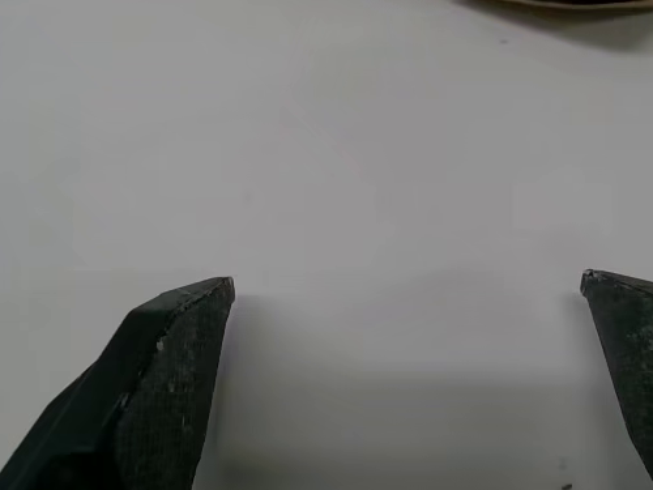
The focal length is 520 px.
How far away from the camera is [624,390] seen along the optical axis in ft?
0.271

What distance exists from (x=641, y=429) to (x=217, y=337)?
72 mm

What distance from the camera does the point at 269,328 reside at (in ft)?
0.349

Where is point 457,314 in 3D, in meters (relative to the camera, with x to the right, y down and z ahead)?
(0.027, 0.014, 0.105)

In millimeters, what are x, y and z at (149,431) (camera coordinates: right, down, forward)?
(-23, 24, 68)

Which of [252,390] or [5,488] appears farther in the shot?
[252,390]

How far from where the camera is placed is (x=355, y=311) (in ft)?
0.352

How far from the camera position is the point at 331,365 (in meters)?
0.102

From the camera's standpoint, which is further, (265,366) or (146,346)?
(265,366)

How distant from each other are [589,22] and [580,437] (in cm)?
15.5

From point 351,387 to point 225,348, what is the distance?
2.7 cm

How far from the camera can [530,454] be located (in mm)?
88

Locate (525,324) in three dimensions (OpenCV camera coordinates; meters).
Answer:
(0.040, 0.016, 0.102)

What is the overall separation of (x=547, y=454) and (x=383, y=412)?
1.17 inches

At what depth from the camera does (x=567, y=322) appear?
0.332ft

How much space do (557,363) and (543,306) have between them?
1.2 centimetres

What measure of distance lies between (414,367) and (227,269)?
4.5 centimetres

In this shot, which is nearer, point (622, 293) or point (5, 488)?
point (5, 488)

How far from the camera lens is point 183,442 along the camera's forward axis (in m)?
0.078

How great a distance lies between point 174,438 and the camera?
0.075m

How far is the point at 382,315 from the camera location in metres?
0.106
